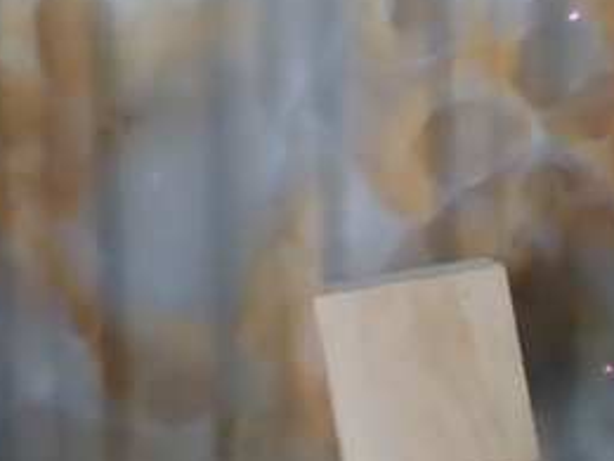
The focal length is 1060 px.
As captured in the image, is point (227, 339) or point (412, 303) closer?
point (412, 303)

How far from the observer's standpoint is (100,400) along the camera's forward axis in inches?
15.12

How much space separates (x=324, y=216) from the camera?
37.8cm

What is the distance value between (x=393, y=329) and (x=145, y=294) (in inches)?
4.17

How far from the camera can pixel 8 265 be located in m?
0.385

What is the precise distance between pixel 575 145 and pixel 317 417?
0.132 metres

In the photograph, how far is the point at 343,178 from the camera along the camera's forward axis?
0.377 meters

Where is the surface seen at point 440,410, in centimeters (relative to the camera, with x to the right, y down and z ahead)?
(4.0, 5.4, 31.7)

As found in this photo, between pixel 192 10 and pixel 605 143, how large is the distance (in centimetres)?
15.3

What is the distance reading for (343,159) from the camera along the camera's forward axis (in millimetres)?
377

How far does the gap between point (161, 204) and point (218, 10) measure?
71mm

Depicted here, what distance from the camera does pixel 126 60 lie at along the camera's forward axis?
381 millimetres

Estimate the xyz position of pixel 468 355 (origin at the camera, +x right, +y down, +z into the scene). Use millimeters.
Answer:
(48, 37, 316)

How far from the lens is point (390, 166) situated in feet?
1.233

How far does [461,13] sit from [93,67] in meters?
0.131

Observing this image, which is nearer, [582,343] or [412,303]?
[412,303]

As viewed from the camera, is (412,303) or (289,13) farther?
(289,13)

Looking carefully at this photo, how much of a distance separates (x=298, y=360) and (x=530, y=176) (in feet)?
0.344

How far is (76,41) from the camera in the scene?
1.255 feet

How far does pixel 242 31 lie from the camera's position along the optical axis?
37.8 centimetres

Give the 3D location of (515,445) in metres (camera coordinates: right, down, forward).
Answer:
(0.063, 0.064, 0.316)
